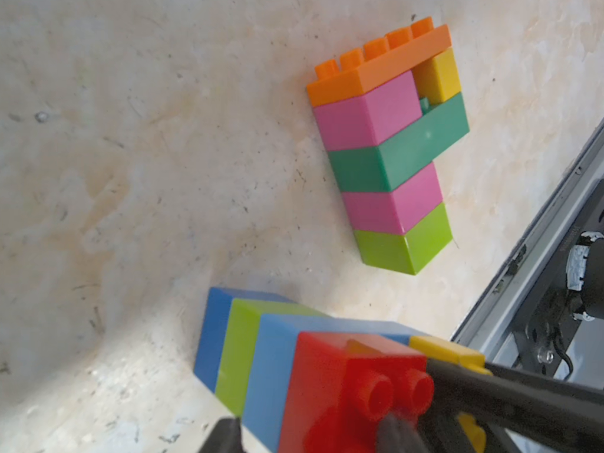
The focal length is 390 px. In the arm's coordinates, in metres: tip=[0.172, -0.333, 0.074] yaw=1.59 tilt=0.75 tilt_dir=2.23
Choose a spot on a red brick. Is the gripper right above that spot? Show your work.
Red brick: pixel (332, 401)
Where the gripper would land: (298, 430)
Gap right in the picture ~ 0.000 m
Gap up in the picture ~ 0.011 m
Picture right, in the arm's axes = (cos(yaw), sin(yaw)) = (cos(1.59), sin(1.59)) = (-0.019, 1.000)
Picture up, in the arm's axes = (-sin(yaw), cos(yaw)) = (-1.000, -0.019)
Move = gap right * picture right + gap up * picture up = 0.000 * (-0.019, 1.000) + 0.011 * (-1.000, -0.019) = (-0.011, 0.000) m
Target = tip + move = (0.172, -0.333) + (-0.011, 0.000) = (0.161, -0.333) m
Length of the move = sqrt((-0.011)**2 + 0.000**2) = 0.011 m
Lined up (within 0.02 m)? 0.011 < 0.02, so yes
